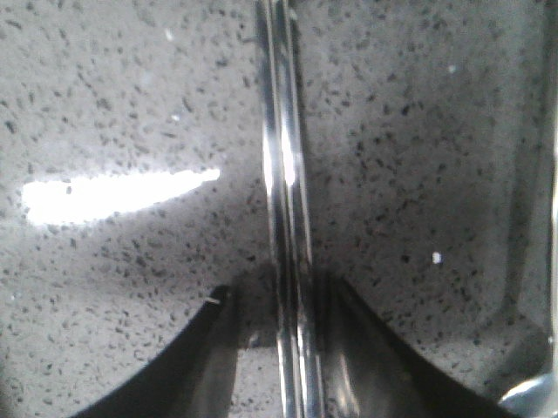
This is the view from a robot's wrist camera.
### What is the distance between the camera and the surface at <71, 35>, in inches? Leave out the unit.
4.1

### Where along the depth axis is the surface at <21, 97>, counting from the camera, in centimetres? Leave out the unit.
10.8

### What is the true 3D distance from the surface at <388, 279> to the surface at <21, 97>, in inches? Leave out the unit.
4.3

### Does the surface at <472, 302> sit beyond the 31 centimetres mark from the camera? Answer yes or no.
No.

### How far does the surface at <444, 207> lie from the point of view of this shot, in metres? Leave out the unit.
0.119

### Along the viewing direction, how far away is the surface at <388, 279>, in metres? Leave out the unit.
0.124

